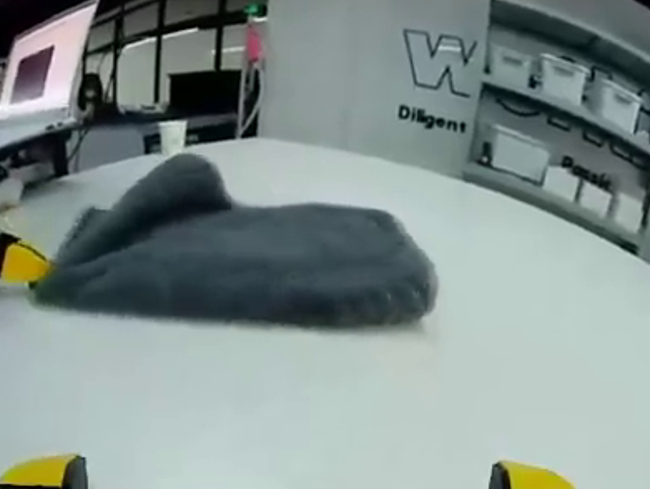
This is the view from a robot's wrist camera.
* **additional distance pixel column 411, row 251 beyond pixel column 363, row 318 (inches):** 2.5
* **additional distance pixel column 107, row 170 beyond pixel column 98, row 280 (inches):** 16.8
* **additional distance pixel column 133, row 293 beyond pixel column 34, row 444 (inches):** 4.6
* **distance from camera to pixel column 5, row 315 (inches):** 7.8
